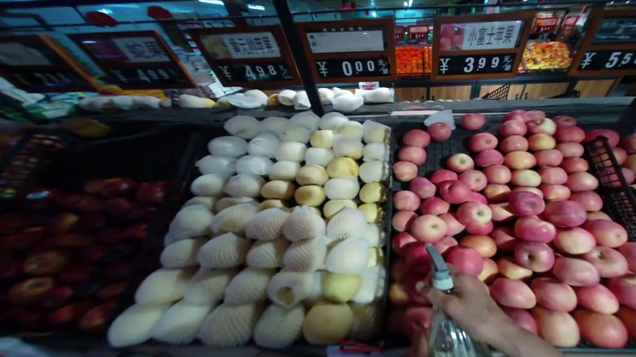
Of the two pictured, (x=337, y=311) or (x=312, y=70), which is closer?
(x=337, y=311)

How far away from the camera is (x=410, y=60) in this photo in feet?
8.594

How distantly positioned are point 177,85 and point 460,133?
106.1cm

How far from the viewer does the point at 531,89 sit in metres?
2.274

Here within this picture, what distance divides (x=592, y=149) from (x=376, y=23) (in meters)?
0.776

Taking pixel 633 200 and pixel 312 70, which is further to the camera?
pixel 312 70

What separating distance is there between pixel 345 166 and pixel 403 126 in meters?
0.296

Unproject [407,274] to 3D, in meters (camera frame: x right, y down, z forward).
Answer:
(0.194, 0.279, 0.493)

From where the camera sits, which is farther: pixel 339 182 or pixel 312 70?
pixel 312 70

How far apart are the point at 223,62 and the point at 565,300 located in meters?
1.246

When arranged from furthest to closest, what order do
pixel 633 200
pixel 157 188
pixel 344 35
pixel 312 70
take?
1. pixel 157 188
2. pixel 312 70
3. pixel 344 35
4. pixel 633 200

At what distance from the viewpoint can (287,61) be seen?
817 millimetres

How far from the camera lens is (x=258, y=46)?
80.4 centimetres

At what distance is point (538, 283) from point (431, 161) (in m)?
0.448

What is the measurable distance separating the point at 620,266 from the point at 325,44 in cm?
103.3

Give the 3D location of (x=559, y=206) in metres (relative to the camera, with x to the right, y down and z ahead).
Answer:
(0.509, 0.088, 0.372)

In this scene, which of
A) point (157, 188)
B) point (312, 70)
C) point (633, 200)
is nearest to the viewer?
point (633, 200)

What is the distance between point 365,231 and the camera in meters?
0.542

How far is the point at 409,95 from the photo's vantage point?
279.3 cm

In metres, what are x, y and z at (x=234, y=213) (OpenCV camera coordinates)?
(-0.172, 0.102, 0.632)

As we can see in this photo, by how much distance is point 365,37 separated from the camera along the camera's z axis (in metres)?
0.652

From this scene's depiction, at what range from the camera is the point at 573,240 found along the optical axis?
0.345 meters

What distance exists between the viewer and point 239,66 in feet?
2.923
